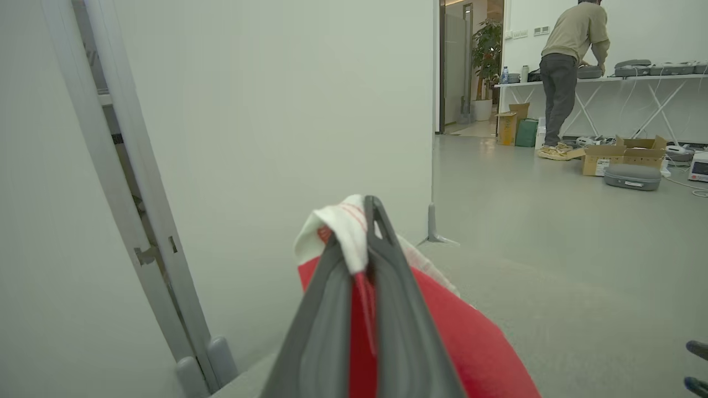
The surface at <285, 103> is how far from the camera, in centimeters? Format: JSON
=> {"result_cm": 62.2}
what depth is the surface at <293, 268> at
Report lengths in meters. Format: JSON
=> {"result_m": 0.717}
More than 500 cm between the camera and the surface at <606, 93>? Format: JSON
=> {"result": false}
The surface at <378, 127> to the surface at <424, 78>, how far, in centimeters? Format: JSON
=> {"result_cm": 31.8}
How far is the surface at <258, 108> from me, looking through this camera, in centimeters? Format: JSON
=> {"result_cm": 57.8}
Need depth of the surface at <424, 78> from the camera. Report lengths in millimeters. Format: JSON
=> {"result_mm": 1009}
